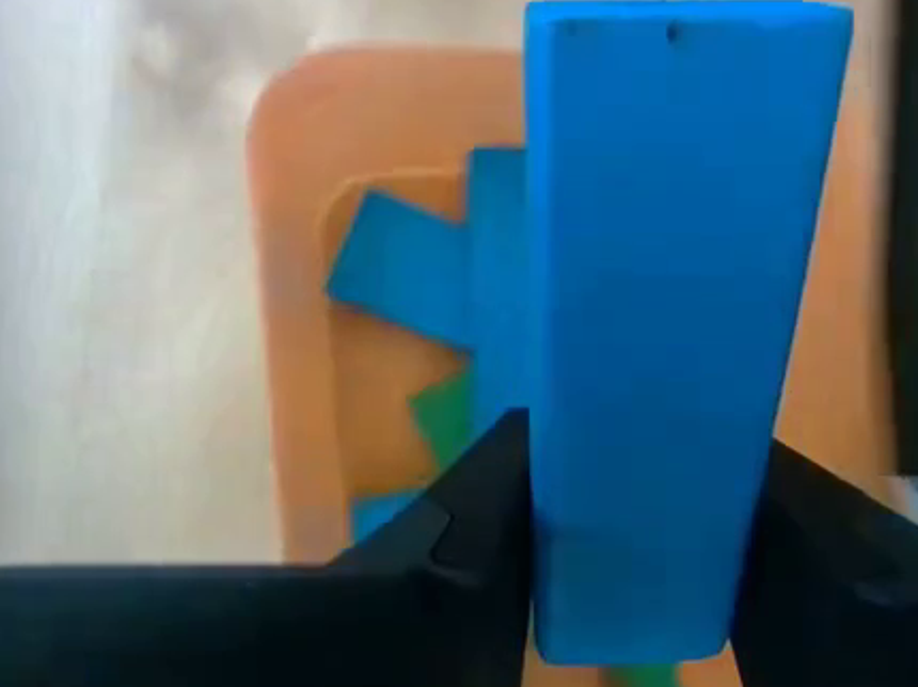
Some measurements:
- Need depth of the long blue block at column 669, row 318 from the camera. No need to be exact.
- ~0.06 meters.
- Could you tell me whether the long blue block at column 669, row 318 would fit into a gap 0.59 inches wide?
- No.
